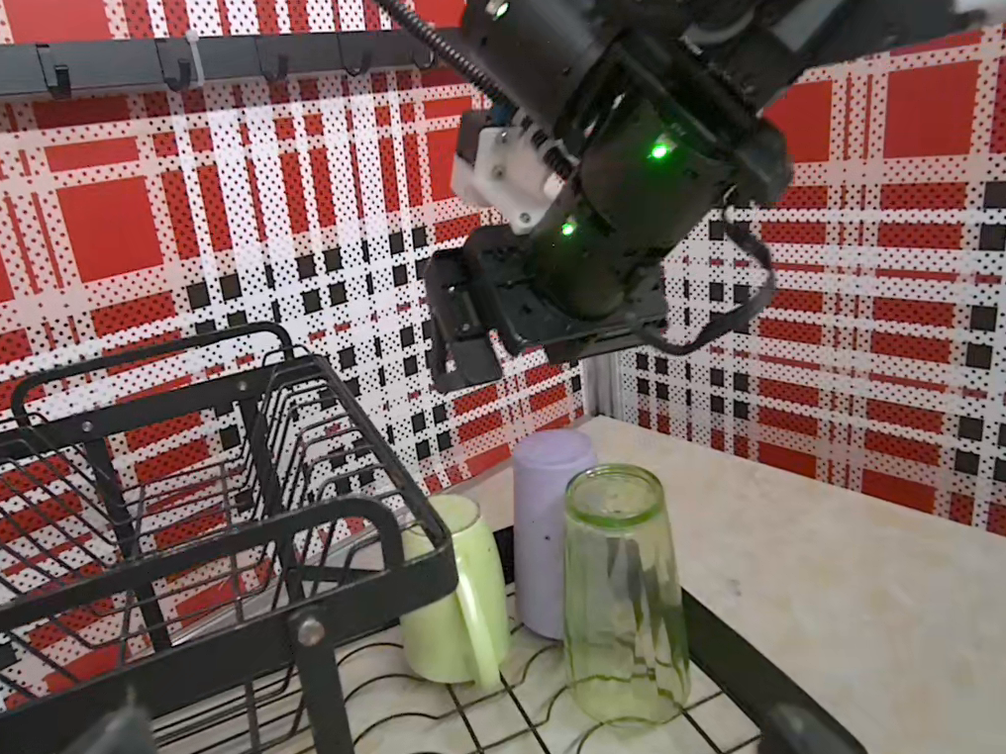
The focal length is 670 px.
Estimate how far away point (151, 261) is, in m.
0.572
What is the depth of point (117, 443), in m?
0.590
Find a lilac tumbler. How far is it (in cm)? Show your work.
Location: (553, 452)
Edges: (523, 624), (560, 429)
Span in pixels = √((560 − 523)² + (624 − 429)²) = 198 px
Real span ≈ 14.6 cm
Depth = focal length × real span / span in pixels = 670 × 14.6 / 198 = 49.4 cm
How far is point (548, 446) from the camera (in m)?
0.495
